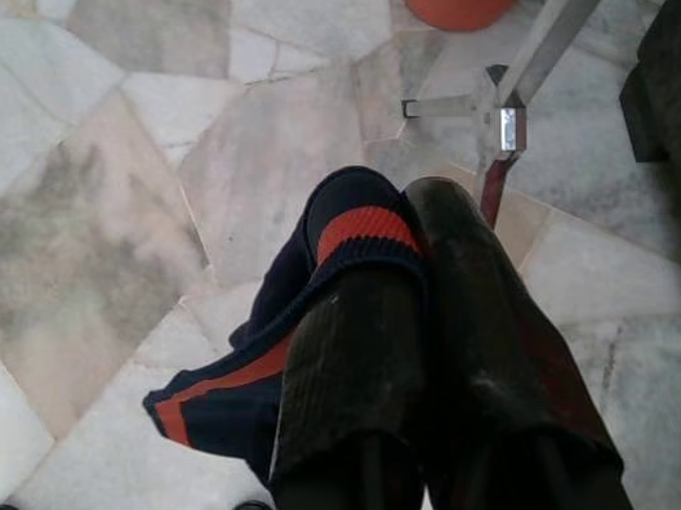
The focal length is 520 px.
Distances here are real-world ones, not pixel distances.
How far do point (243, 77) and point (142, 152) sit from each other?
0.639 feet

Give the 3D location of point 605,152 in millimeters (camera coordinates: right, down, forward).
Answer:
(402, -156, 792)

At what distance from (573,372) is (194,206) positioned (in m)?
0.718

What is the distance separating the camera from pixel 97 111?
78.6cm

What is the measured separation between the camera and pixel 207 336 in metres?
0.688

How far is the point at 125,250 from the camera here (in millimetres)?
720

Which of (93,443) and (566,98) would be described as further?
(566,98)

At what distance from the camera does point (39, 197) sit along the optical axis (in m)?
0.740

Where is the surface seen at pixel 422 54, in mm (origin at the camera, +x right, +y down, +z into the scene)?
(132, -322, 832)

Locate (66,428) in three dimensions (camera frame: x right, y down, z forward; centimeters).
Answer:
(-34.6, 21.9, 65.0)

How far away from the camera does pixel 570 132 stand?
801mm

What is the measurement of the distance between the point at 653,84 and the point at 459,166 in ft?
0.905

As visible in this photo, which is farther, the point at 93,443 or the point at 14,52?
the point at 14,52

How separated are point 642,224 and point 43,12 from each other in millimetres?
1001

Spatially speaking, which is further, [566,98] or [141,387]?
[566,98]

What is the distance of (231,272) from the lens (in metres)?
0.716

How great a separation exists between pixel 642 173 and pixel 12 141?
3.116 feet

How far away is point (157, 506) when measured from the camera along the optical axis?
2.055ft

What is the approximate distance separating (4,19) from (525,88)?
861 mm

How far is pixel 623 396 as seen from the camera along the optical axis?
0.691 meters

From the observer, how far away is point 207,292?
0.706m
